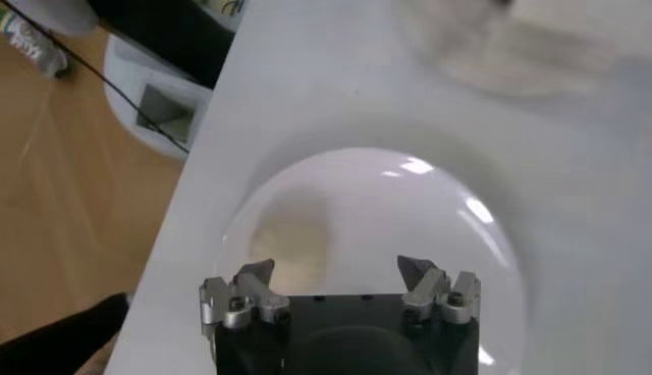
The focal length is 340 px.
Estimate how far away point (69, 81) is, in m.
1.259
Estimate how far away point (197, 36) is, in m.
0.829
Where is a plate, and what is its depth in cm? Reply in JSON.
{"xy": [409, 224], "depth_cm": 35.7}
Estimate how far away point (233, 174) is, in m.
0.382
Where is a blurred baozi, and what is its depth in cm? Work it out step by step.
Location: (289, 239)
Edges: (250, 244), (328, 244)
Size in the image = 328 - 250 = 78 px
Actual size ≈ 8.4 cm
Distance = focal length * actual size / size in the image = 340 * 8.4 / 78 = 36.6 cm
